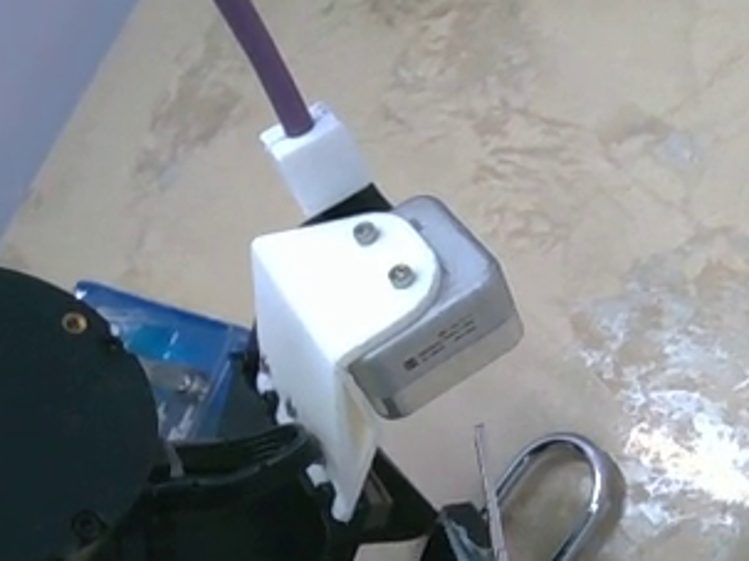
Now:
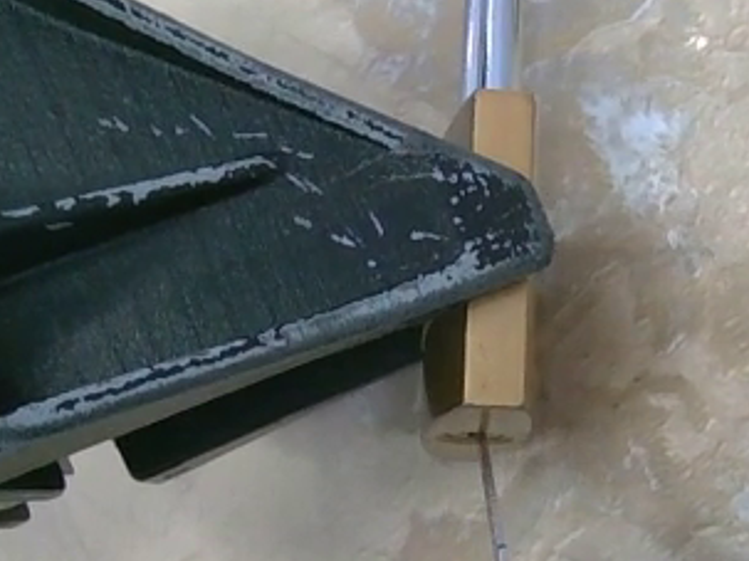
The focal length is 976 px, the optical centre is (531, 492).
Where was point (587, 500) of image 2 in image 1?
out of view
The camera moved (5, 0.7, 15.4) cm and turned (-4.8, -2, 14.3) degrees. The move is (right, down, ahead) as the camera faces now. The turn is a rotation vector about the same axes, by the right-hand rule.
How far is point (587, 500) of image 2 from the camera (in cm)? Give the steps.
In image 1: out of view, so can't triangulate
Estimated depth ≈ 17.9 cm
